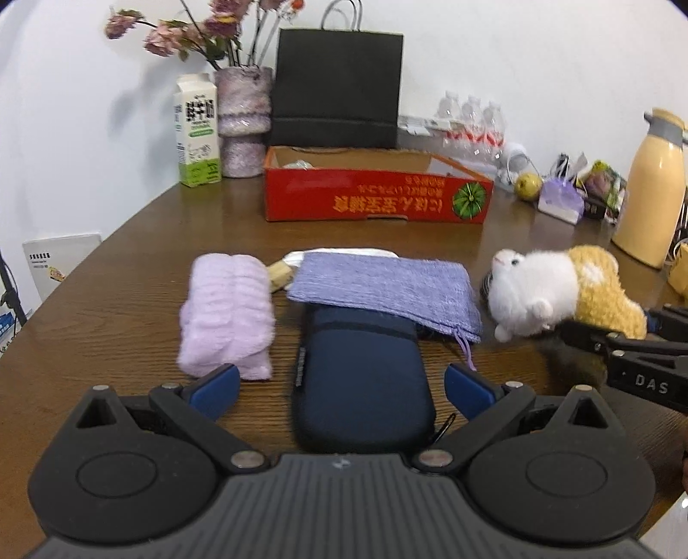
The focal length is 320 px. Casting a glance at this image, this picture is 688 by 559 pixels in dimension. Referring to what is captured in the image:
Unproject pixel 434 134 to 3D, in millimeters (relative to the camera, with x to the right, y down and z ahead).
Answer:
(196, -323, 606)

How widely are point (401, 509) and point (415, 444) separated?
0.096 metres

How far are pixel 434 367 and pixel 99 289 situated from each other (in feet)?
1.023

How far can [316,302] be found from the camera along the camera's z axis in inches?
7.77

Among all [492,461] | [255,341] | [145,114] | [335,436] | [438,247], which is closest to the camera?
[492,461]

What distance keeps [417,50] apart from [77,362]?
83.9 centimetres

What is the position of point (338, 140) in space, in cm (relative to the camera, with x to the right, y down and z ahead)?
(-0.8, -29.8, 60.7)

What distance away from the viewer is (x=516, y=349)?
0.714ft

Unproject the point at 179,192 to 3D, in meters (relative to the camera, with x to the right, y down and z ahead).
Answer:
(-0.309, -0.180, 0.537)

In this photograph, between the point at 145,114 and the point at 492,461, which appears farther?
the point at 145,114

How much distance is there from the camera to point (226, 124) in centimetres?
55.2

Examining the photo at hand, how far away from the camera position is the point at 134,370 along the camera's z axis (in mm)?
178

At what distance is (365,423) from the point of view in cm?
13.7

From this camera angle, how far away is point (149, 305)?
240 millimetres

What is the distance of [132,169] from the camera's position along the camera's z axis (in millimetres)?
679

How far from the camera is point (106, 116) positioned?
1.923 feet

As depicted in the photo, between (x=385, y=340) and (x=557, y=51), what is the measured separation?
3.262ft

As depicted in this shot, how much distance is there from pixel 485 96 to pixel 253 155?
59.6 cm

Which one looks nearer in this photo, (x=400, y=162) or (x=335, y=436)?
(x=335, y=436)

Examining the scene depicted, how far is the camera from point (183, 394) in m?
0.096

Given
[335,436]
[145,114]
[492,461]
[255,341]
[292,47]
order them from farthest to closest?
[145,114] → [292,47] → [255,341] → [335,436] → [492,461]

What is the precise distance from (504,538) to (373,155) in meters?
0.632
